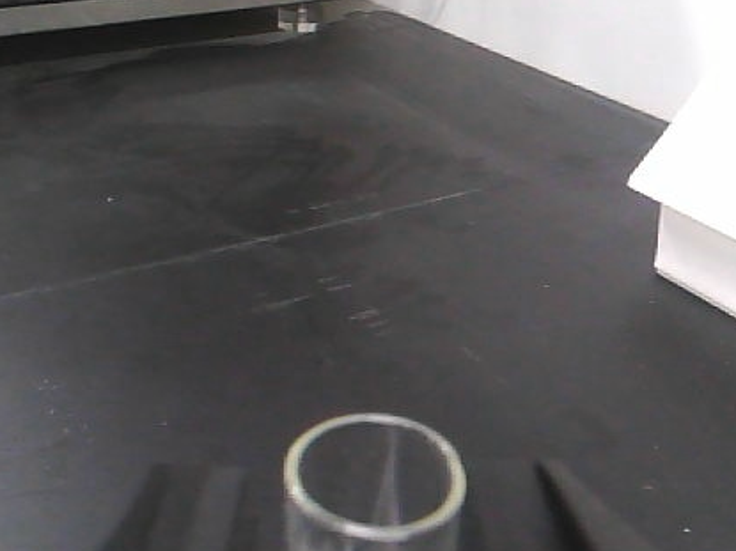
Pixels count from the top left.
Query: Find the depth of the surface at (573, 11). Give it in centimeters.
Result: Roughly 83 centimeters.
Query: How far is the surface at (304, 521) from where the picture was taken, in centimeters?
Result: Roughly 11 centimeters.
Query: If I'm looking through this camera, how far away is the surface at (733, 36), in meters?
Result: Roughly 0.69 meters.
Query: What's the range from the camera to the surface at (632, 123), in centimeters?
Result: Roughly 77 centimeters.
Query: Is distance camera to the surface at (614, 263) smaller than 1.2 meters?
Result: Yes.
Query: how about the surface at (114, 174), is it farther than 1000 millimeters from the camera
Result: No.
